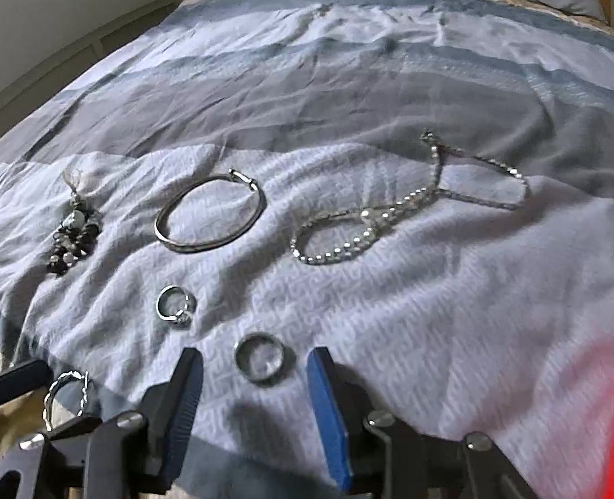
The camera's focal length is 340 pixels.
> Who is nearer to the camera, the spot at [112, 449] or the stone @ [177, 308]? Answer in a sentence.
The spot at [112, 449] is nearer.
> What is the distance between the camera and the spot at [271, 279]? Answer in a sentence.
I'd say 15.6 centimetres.
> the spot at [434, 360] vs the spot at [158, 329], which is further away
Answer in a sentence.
It would be the spot at [158, 329].
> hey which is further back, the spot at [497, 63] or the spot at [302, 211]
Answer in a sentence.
The spot at [497, 63] is the farther one.
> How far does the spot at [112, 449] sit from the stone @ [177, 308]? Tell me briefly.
9.9 centimetres or so.
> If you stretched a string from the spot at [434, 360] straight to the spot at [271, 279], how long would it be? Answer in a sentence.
It's about 8.2 centimetres.
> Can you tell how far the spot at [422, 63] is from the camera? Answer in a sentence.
I'd estimate 30.5 centimetres.
